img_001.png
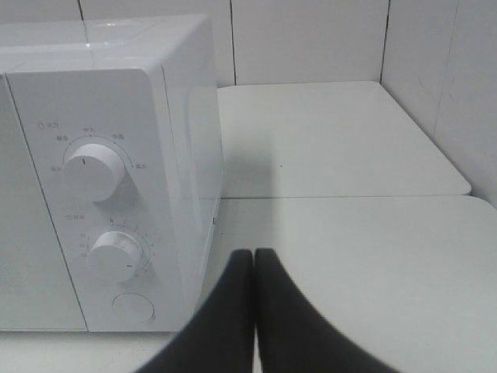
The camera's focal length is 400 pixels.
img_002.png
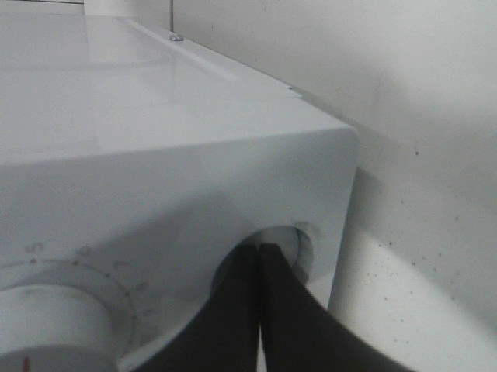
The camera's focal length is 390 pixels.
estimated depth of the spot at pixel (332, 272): 13.2cm
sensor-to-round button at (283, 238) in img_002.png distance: 11.4cm
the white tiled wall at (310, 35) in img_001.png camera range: 71.6cm
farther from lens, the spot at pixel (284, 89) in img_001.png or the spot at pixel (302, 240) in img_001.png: the spot at pixel (284, 89) in img_001.png
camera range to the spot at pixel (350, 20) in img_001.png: 70.3cm
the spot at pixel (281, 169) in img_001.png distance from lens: 49.6cm
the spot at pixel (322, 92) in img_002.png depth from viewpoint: 15.2cm
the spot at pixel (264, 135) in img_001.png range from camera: 58.3cm
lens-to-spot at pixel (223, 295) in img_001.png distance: 9.1cm
